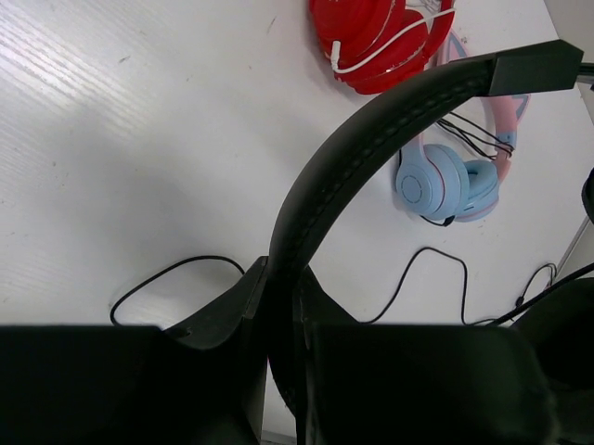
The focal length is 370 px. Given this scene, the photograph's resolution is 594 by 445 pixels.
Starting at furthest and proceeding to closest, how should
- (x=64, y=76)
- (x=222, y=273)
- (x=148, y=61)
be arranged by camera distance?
(x=222, y=273) > (x=148, y=61) > (x=64, y=76)

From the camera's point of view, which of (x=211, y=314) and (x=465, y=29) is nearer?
(x=211, y=314)

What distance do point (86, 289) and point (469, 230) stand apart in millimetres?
510

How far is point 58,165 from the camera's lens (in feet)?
0.922

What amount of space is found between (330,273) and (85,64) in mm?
319

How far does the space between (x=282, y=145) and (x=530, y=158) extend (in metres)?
0.449

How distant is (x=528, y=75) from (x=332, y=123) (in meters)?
0.307

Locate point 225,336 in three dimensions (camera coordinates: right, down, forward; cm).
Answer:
(-1.3, 2.0, 6.7)

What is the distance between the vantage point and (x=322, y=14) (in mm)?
314

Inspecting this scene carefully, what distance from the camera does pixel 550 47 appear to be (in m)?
0.092

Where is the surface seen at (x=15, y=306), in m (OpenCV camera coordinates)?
(-0.228, 0.065, 0.292)

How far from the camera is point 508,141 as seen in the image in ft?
1.585

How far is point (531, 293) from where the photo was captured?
27.75 inches

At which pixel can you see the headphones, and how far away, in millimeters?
[367,134], 95 millimeters

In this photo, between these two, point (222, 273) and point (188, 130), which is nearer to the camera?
point (188, 130)

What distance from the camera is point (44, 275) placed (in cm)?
29.6

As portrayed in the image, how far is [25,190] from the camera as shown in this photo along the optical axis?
27.5 centimetres

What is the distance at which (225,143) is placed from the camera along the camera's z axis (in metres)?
0.340
